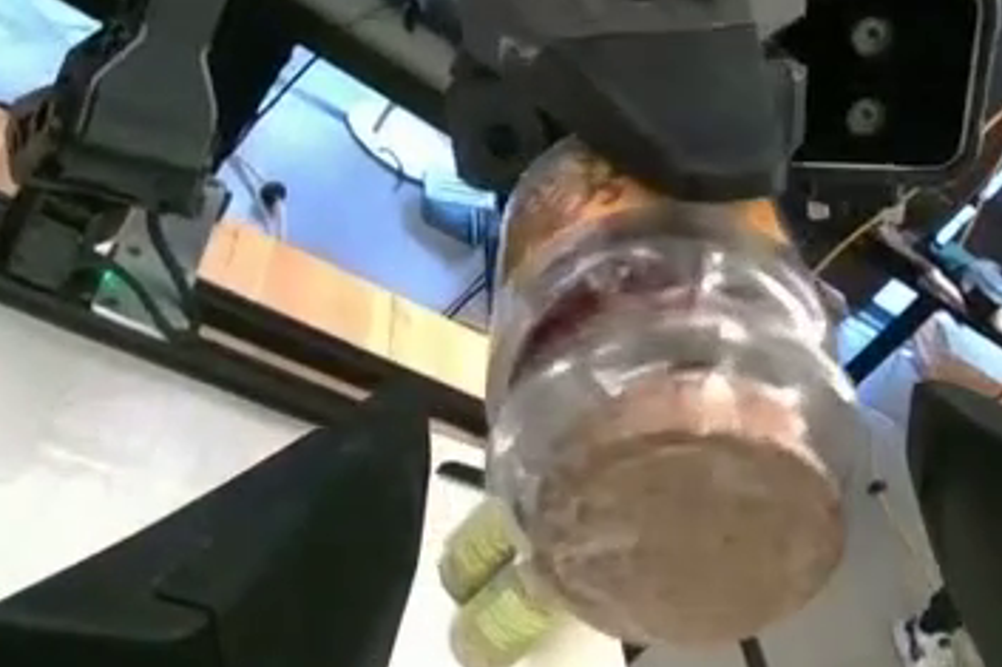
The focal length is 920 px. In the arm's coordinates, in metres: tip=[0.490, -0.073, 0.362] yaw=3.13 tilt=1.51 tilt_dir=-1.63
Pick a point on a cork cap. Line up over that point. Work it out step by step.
Cork cap: pixel (685, 532)
Going straight down, the gripper lands at: (684, 418)
Offset right in the picture ≈ 0.000 m
Offset up in the picture ≈ -0.018 m
Picture right, in the arm's axes = (cos(yaw), sin(yaw)) = (cos(3.13), sin(3.13)) = (-1.000, 0.012)
Picture up, in the arm's axes = (-sin(yaw), cos(yaw)) = (-0.012, -1.000)
Move = offset right · picture right + offset up · picture up = 0.000 · (-1.000, 0.012) + (-0.018) · (-0.012, -1.000) = (0.000, 0.018) m
New position = tip + move = (0.490, -0.073) + (0.000, 0.018) = (0.490, -0.055) m
Distance to move = √(0.000² + 0.018²) = 0.018 m
Lined up to begin with (within 0.02 m)? 0.018 < 0.02, so yes
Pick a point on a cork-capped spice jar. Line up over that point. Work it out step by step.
Cork-capped spice jar: pixel (674, 412)
Going straight down, the gripper lands at: (684, 418)
Offset right in the picture ≈ -0.009 m
Offset up in the picture ≈ -0.016 m
Picture right, in the arm's axes = (cos(yaw), sin(yaw)) = (cos(3.13), sin(3.13)) = (-1.000, 0.012)
Picture up, in the arm's axes = (-sin(yaw), cos(yaw)) = (-0.012, -1.000)
Move = offset right · picture right + offset up · picture up = -0.009 · (-1.000, 0.012) + (-0.016) · (-0.012, -1.000) = (0.009, 0.016) m
New position = tip + move = (0.490, -0.073) + (0.009, 0.016) = (0.499, -0.057) m
Distance to move = √(0.009² + 0.016²) = 0.018 m
Lined up to begin with (within 0.02 m)? 0.018 < 0.02, so yes
